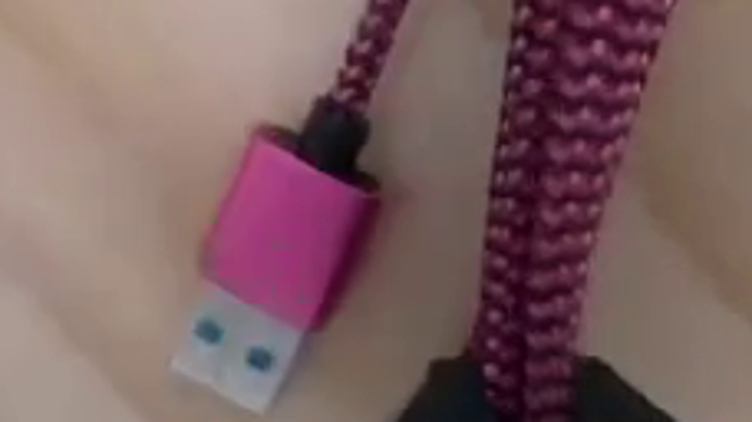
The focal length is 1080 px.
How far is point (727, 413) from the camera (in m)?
0.10
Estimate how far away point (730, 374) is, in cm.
9.8
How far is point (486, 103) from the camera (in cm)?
9.5
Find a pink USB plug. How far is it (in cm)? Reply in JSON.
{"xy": [301, 206], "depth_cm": 9.5}
